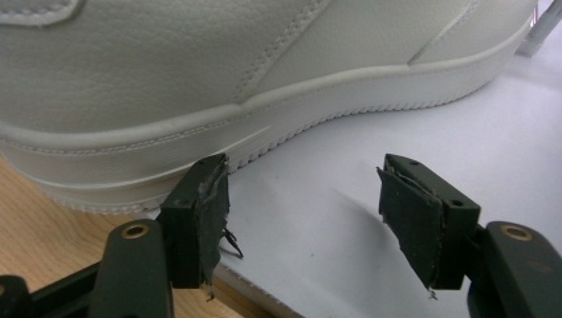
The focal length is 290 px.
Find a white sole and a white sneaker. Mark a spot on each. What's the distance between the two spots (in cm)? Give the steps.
White sole: pixel (110, 184), depth ~ 8.8 cm
White sneaker: pixel (149, 84), depth ~ 7.2 cm
Gap across the image ~ 3.3 cm
Depth gap = 8.8 - 7.2 = 1.6 cm
Distance = sqrt(gap across the image**2 + depth gap**2) = sqrt(3.3**2 + 1.6**2) = 3.7 cm
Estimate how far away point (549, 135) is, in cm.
15.0
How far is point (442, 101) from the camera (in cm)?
15.4
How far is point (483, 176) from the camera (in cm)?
12.8
